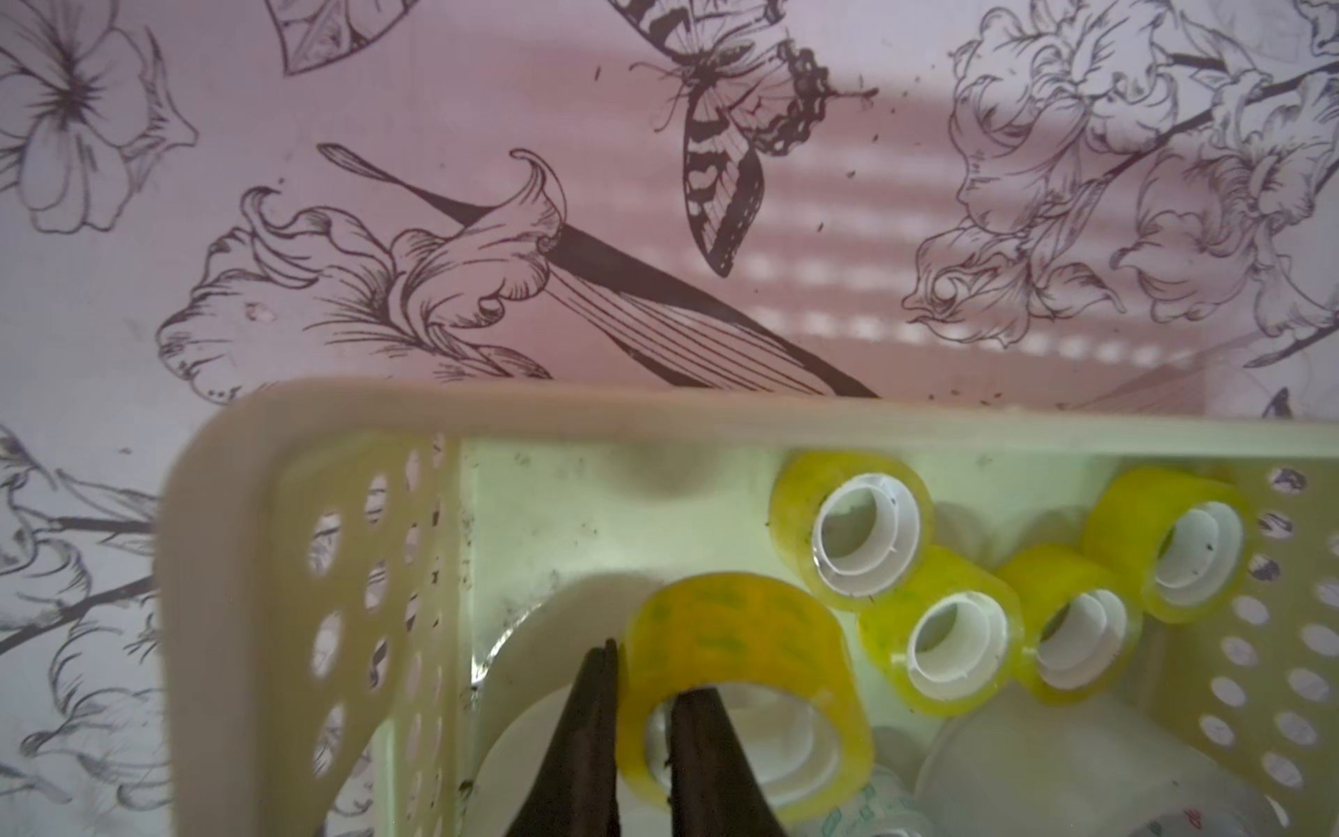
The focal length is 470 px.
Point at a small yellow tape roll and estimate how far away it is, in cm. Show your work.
Position in the image: (946, 675)
Edge pixels: (893, 686), (1002, 581)
Apparent size = √((1002 - 893)² + (686 - 581)²) = 151 px
Actual size ≈ 4.7 cm
Distance from the camera = focal length · actual size / apparent size = 470 · 4.7 / 151 = 14.6 cm
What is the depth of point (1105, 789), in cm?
14.4
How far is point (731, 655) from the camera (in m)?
0.077
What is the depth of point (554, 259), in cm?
13.1
